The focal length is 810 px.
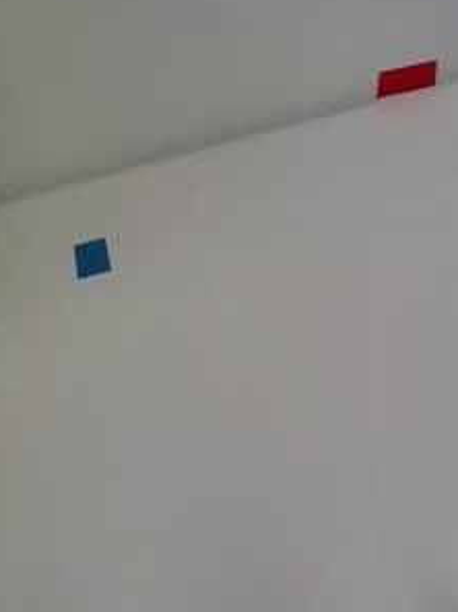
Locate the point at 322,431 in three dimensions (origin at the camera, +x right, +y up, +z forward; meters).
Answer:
(0.037, -0.050, 0.321)

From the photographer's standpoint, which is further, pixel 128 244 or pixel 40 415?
pixel 128 244

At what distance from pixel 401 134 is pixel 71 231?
218mm

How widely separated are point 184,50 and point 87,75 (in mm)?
64

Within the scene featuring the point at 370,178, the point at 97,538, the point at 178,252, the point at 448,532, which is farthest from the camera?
the point at 370,178

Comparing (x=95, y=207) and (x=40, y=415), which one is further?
(x=95, y=207)

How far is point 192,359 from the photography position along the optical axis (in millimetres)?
370

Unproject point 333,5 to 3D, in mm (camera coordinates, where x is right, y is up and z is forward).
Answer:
(68, 197, 527)

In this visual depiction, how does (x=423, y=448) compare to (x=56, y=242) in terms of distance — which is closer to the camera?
(x=423, y=448)

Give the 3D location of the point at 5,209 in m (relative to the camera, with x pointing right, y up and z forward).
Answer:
(-0.146, 0.063, 0.524)

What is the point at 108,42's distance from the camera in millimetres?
498

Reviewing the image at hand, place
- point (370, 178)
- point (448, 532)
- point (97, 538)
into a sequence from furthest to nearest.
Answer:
point (370, 178) > point (97, 538) > point (448, 532)

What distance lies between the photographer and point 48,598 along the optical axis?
277 mm

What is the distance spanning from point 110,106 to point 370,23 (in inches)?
7.19

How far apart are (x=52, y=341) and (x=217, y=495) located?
0.138 metres

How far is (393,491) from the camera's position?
29.1 cm

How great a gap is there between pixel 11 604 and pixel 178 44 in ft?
1.182

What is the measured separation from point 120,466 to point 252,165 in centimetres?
25.5

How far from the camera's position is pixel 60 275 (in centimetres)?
44.6

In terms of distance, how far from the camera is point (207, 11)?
0.505 metres

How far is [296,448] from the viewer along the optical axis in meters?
0.316

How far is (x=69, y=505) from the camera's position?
0.309 m

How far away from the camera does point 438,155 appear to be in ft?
1.605
